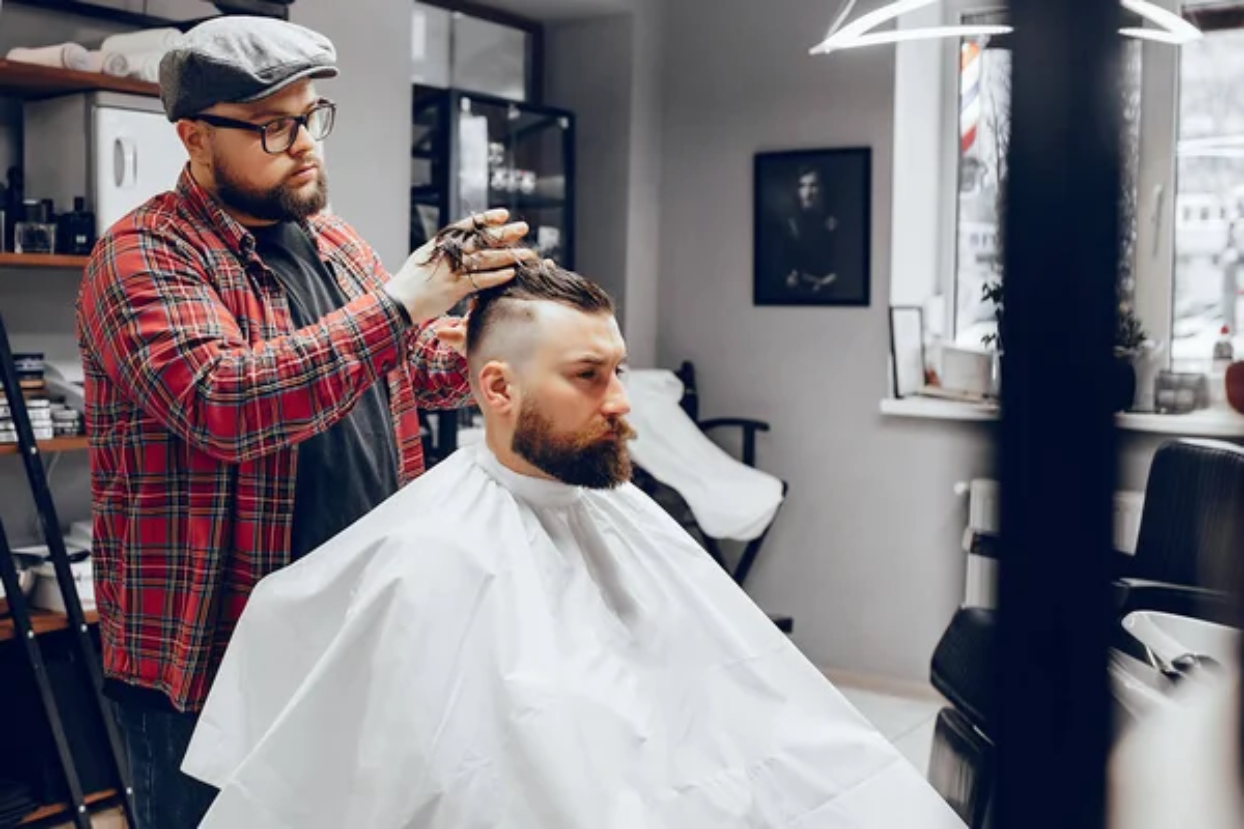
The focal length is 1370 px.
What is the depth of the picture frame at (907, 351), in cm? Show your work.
Endpoints: (904, 305), (909, 395)
Real size ≈ 30.5 cm
Apparent size = sqrt((909 - 904)^2 + (395 - 305)^2) = 90 px
Depth = focal length * real size / apparent size = 1370 * 30.5 / 90 = 464.3 cm
